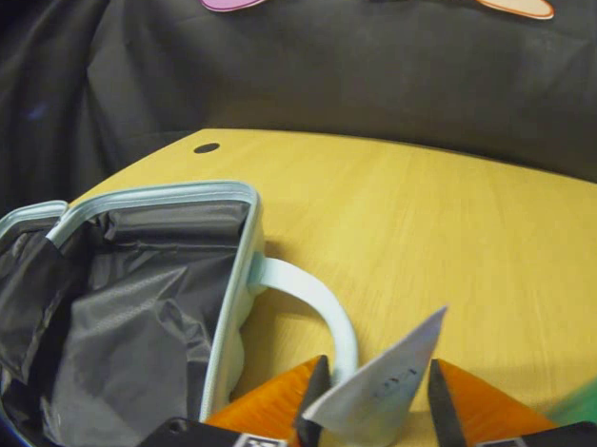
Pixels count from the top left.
which one closer to camera, the table at x=499, y=247 or the spot at pixel x=343, y=51?
[A] the spot at pixel x=343, y=51
[B] the table at x=499, y=247
Answer: [B]
What's the distance from my viewpoint to the spot at pixel x=153, y=401?
[A] 10 centimeters
[B] 25 centimeters
[C] 16 centimeters
Answer: [C]
Quick sanity check: the spot at pixel x=189, y=133 more than 100 centimeters out from the camera?
[A] No
[B] Yes
Answer: [A]
What's the as-the-crow-flies distance from the table at x=499, y=247 to the upright tube at x=380, y=388?
[A] 43 centimeters
[B] 75 centimeters
[C] 25 centimeters
Answer: [C]
Distance of the upright tube at x=380, y=388 from the lens?
[A] 5 centimeters
[B] 9 centimeters
[C] 3 centimeters
Answer: [B]
